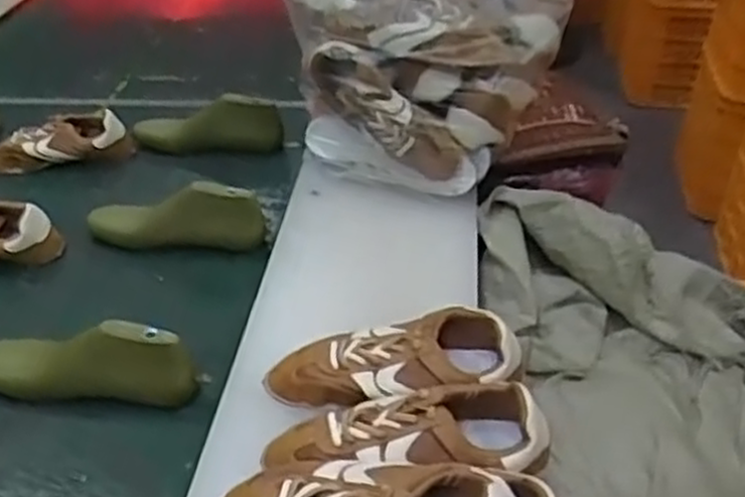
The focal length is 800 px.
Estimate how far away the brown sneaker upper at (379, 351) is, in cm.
76.9
